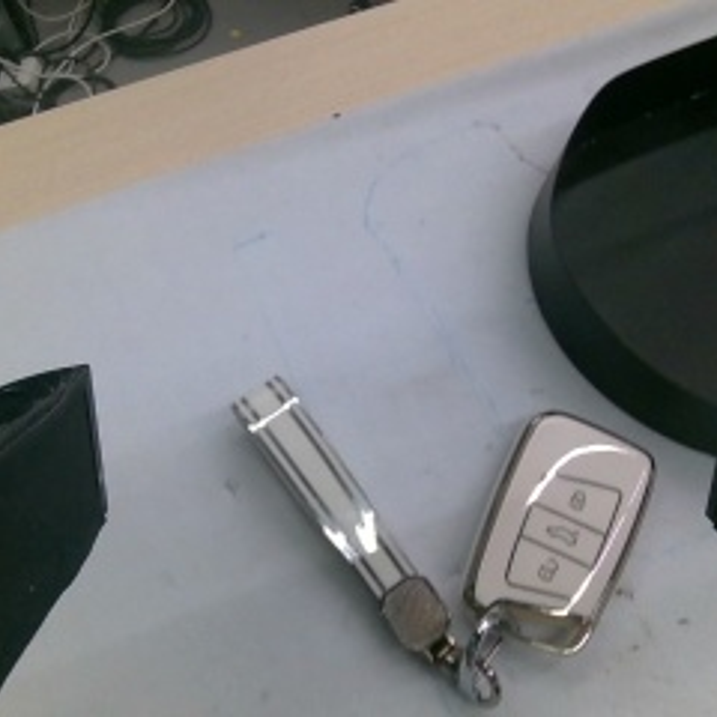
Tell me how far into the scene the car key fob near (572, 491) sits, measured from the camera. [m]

0.185 m.

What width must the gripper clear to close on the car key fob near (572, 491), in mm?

39 mm.

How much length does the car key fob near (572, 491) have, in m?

0.064 m.

